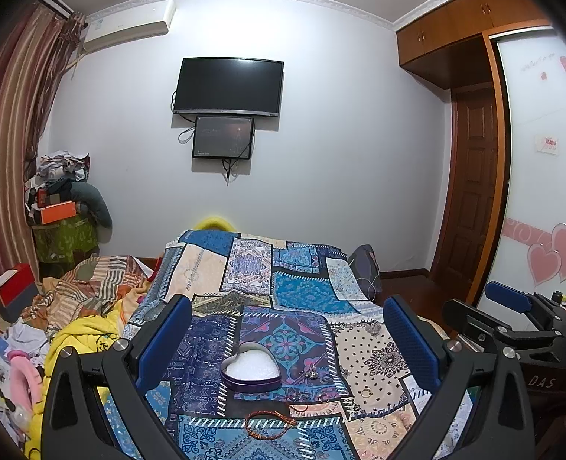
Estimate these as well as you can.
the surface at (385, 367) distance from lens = 36 cm
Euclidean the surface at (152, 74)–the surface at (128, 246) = 135 cm
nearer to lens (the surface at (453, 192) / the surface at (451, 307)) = The surface at (451, 307)
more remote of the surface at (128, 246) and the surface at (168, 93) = The surface at (128, 246)
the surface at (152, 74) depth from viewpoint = 121 cm
